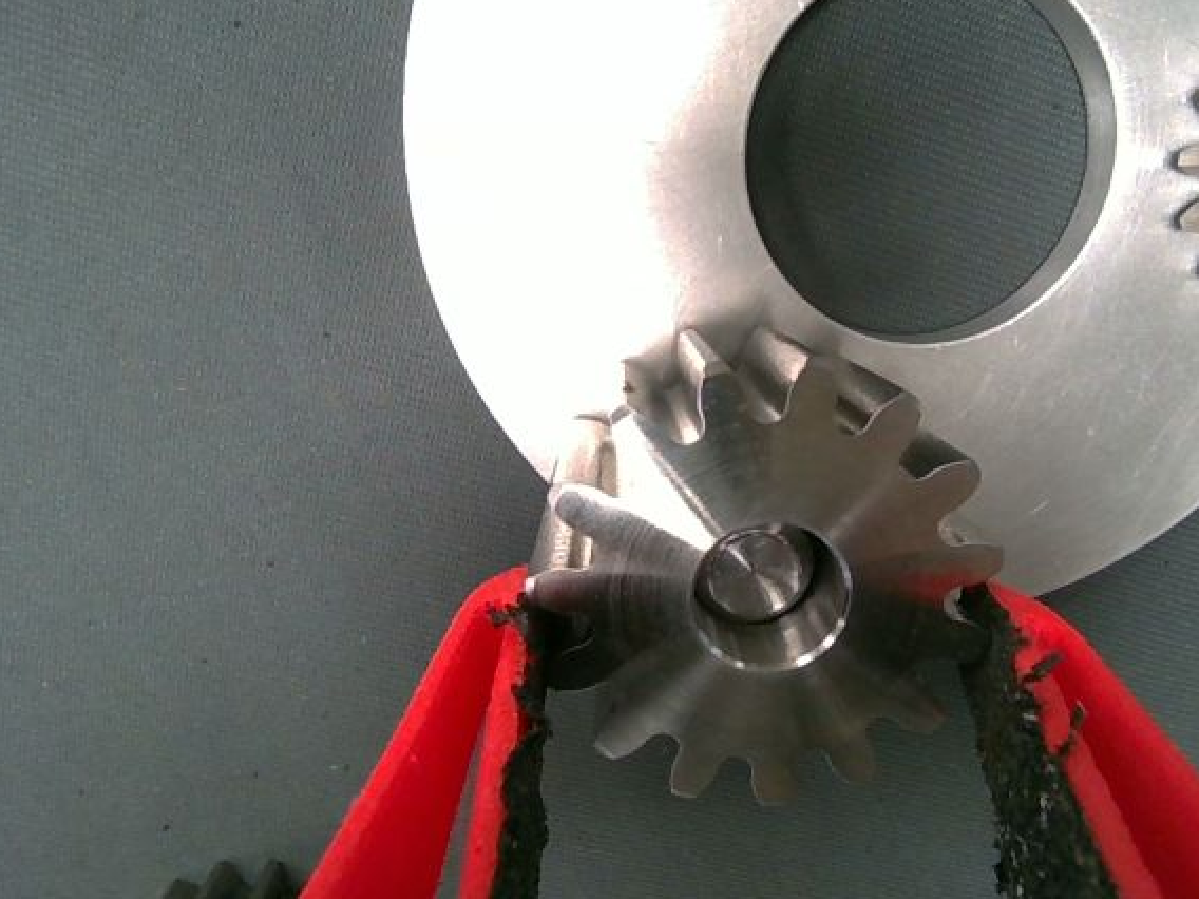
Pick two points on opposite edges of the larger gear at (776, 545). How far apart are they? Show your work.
True size ≈ 4.4 cm
Edge pixels: (672, 737), (870, 374)
Apparent size = √((870 − 672)² + (737 − 374)²) = 413 px
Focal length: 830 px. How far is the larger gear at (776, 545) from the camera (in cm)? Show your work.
Distance from the camera = focal length × true size / apparent size = 830 × 4.4 / 413 = 8.8 cm
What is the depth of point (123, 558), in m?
0.12
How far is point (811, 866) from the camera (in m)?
0.15
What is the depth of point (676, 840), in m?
0.14
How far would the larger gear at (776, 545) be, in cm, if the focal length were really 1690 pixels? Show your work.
Distance from the camera = focal length × true size / apparent size = 1690 × 4.4 / 413 = 18.0 cm
